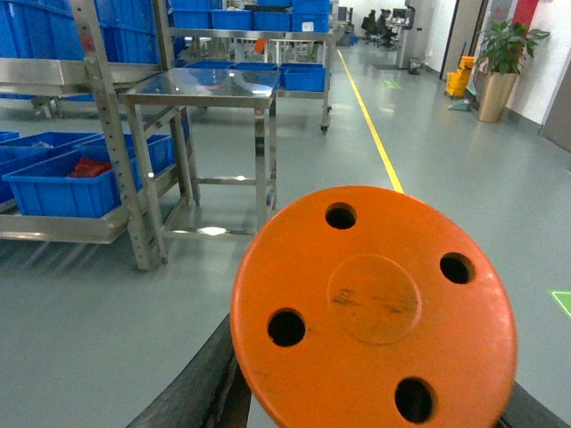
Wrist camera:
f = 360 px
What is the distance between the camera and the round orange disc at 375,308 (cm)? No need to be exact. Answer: 8 centimeters.
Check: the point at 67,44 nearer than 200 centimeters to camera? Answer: Yes.
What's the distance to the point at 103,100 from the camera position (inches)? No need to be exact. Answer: 48 inches.
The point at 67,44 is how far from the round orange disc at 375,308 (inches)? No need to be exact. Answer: 59 inches.
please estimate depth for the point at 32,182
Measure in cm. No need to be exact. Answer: 130 centimeters.
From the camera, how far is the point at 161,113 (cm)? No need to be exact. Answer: 159 centimeters.
